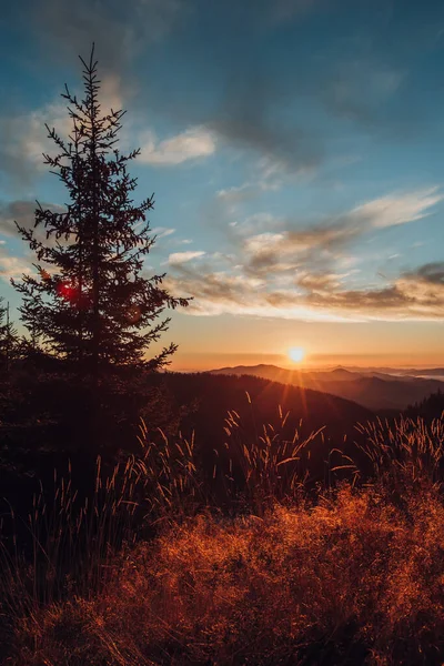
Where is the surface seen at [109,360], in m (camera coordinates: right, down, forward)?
(-2.68, 0.65, 11.25)

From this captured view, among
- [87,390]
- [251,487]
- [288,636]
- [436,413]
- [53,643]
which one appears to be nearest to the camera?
[288,636]

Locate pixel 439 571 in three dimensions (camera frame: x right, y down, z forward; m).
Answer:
(1.78, 1.95, 3.88)

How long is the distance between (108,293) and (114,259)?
864mm

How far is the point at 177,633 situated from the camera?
3689 millimetres

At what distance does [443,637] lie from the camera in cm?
333

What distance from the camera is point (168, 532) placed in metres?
5.86

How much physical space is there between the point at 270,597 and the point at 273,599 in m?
0.04

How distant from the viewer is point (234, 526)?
5875 mm

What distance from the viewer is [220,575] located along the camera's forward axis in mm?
3961

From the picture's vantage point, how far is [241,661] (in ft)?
10.7

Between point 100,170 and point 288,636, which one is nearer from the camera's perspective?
point 288,636

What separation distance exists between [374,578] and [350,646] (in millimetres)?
562

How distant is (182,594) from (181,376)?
102 ft

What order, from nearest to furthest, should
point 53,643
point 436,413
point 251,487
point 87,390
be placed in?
1. point 53,643
2. point 251,487
3. point 87,390
4. point 436,413

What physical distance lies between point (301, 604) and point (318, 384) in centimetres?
4226

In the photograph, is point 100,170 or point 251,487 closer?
point 251,487

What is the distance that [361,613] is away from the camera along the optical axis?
3.56m

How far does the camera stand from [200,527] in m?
5.74

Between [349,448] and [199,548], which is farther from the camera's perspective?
[349,448]

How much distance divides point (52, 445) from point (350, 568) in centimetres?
814

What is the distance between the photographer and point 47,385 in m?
10.9

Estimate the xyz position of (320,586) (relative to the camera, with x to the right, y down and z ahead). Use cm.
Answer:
(77, 199, 371)
